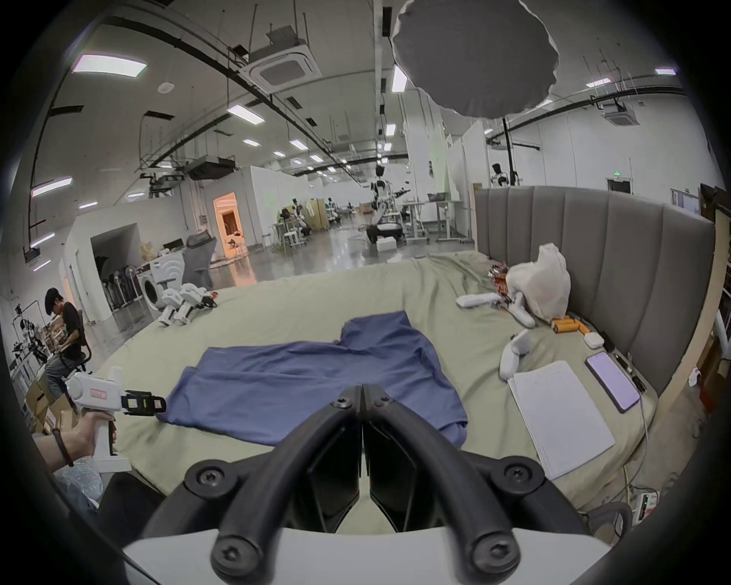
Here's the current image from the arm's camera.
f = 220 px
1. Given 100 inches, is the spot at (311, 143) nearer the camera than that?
no
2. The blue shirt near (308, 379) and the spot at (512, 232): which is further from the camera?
the spot at (512, 232)
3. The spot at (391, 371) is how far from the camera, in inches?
16.6 inches
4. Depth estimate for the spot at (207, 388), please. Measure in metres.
0.412 metres
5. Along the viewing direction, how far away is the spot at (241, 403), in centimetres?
37.3 centimetres
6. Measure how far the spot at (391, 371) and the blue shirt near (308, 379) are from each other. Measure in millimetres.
180 millimetres
